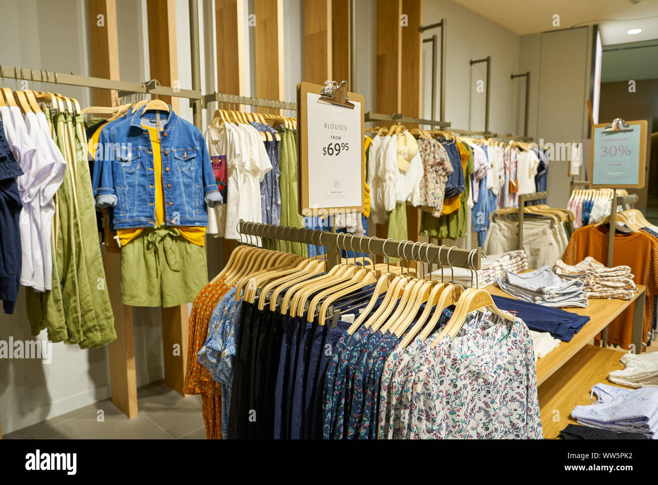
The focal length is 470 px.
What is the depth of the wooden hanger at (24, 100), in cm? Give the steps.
Endpoints: (17, 90), (27, 113)
Actual size ≈ 12.1 cm
Size in pixels = √((27 − 17)² + (113 − 90)²) = 25 px
Distance from the camera = focal length × actual size ÷ size in pixels = 470 × 12.1 ÷ 25 = 227.5 cm
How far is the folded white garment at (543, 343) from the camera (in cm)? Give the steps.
Endpoints: (535, 331), (535, 361)
Actual size ≈ 11.9 cm
Size in pixels = 361 − 331 = 30 px
Distance from the camera = focal length × actual size ÷ size in pixels = 470 × 11.9 ÷ 30 = 186.4 cm
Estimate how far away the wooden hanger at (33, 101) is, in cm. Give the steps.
Endpoints: (27, 89), (38, 113)
Actual size ≈ 12.7 cm
Size in pixels = √((38 − 27)² + (113 − 89)²) = 26 px
Distance from the camera = focal length × actual size ÷ size in pixels = 470 × 12.7 ÷ 26 = 229.6 cm
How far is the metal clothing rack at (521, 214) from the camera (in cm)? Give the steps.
Endpoints: (546, 190), (517, 249)
Actual size ≈ 43.6 cm
Size in pixels = √((546 − 517)² + (249 − 190)²) = 66 px
Distance from the camera = focal length × actual size ÷ size in pixels = 470 × 43.6 ÷ 66 = 310.5 cm
